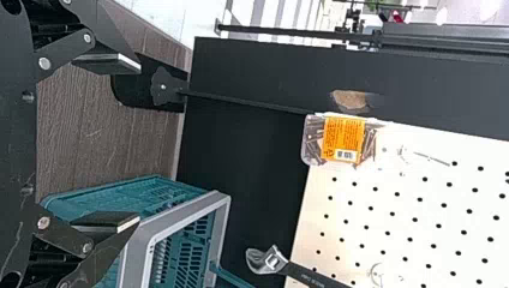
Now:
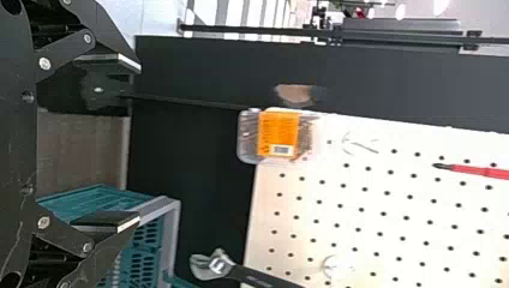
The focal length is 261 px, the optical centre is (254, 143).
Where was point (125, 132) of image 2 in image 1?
[179, 127]
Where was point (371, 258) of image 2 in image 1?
[422, 269]
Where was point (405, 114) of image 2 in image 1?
[467, 127]
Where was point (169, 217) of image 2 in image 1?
[220, 211]
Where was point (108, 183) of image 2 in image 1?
[164, 174]
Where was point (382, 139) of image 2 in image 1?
[444, 151]
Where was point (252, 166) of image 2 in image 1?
[307, 168]
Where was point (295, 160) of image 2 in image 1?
[358, 165]
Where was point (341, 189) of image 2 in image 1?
[395, 197]
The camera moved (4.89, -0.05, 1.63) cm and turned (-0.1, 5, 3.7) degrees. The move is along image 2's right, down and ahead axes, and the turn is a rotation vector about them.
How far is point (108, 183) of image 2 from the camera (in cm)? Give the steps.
Same point in image 1: (164, 174)
Lens distortion: small
Corrected for the turn = (164, 174) rotated by (0.1, -5, -3.7) degrees = (140, 181)
Disparity in x = 140 - 108 = 32 px
Pixels from centre = 140 - 254 = -114 px
Depth = (focal length * move right - pixels from centre * move ahead) / disparity = (261 * 4.89 - (-114) * 1.63) / 32 = (1276.29 - (-185.82)) / 32 = 1462.11 / 32 = 45.7 cm
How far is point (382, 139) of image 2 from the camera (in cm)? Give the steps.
Same point in image 1: (444, 151)
Lens distortion: small
Corrected for the turn = (444, 151) rotated by (0.1, -5, -3.7) degrees = (411, 139)
Disparity in x = 411 - 382 = 29 px
Pixels from centre = 411 - 254 = 157 px
Depth = (focal length * move right - pixels from centre * move ahead) / disparity = (261 * 4.89 - 157 * 1.63) / 29 = (1276.29 - 255.91) / 29 = 1020.38 / 29 = 35.2 cm
